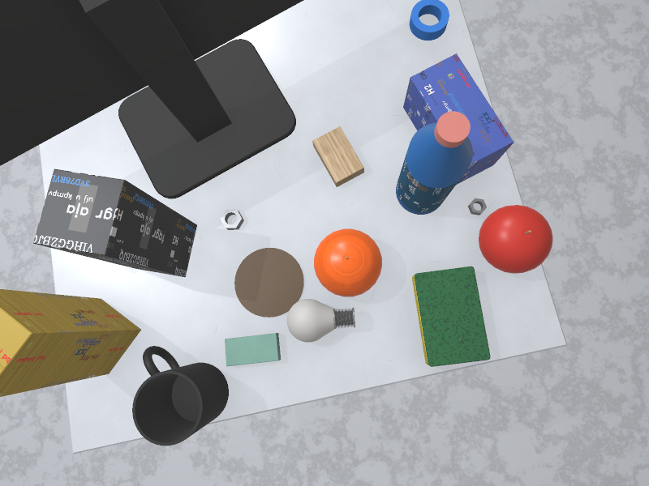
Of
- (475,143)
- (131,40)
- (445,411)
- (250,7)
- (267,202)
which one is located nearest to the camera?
(131,40)

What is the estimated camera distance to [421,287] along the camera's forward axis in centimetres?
56.2

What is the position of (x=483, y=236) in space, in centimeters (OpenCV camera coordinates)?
(19.2, -0.8, 54.8)

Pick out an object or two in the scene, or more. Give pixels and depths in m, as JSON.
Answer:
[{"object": "block", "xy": [338, 156], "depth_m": 0.605}, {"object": "box", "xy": [462, 97], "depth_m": 0.546}, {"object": "mug", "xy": [177, 399], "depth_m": 0.580}]

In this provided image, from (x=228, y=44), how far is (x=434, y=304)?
1.533ft

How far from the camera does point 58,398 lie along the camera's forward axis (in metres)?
1.409

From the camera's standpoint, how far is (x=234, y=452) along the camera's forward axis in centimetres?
135.0

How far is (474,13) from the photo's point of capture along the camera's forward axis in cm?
154.8

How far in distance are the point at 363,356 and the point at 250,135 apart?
0.336 metres

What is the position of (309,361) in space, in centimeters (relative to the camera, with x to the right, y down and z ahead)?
(-1.9, 15.3, 58.2)

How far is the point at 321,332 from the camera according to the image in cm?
54.8

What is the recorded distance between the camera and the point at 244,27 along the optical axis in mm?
516

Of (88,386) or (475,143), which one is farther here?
(88,386)

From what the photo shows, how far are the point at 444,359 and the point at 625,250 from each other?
45.06 inches

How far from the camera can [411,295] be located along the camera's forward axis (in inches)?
23.19

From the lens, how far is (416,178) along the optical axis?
19.10 inches

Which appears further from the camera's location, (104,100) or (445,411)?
(445,411)

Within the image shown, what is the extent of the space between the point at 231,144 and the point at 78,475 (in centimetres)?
127.3
